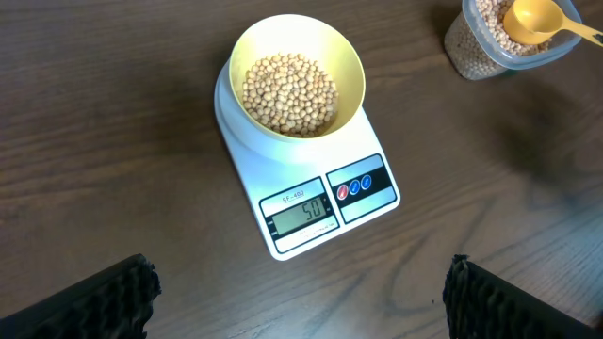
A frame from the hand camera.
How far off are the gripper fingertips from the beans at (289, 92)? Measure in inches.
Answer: Approx. 8.9 in
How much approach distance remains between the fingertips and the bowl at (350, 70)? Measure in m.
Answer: Approx. 0.230 m
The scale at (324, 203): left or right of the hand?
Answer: Right
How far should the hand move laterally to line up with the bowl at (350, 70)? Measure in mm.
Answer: Right 45 mm
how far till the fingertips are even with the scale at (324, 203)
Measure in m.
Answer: Approx. 0.190 m
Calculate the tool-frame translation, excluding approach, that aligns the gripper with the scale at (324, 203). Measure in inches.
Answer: Right 0.8 in, down 3.7 in
